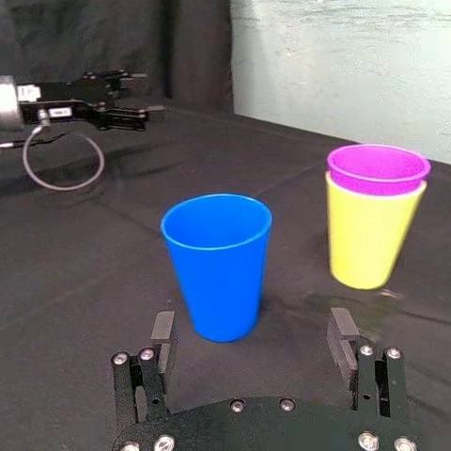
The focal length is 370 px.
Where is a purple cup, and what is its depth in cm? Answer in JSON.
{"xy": [372, 169], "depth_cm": 27.8}
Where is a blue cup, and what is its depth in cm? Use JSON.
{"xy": [216, 234], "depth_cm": 25.6}
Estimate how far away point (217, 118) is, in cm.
68.9
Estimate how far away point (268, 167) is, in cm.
48.6
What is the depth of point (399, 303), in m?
0.264
